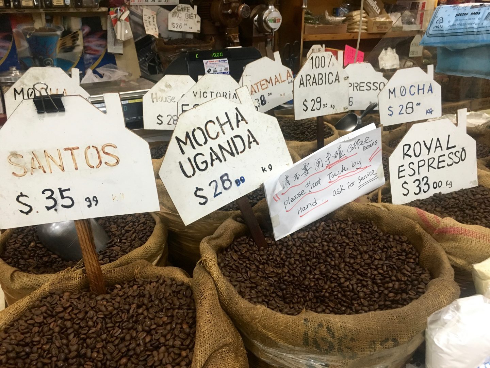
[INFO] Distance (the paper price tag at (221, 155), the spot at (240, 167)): 4 cm
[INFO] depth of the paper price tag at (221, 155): 72 cm
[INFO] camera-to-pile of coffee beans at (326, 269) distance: 78 cm
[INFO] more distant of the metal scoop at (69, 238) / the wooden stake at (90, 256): the metal scoop
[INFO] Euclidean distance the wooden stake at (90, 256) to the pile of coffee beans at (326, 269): 39 cm
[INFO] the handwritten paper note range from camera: 84 cm
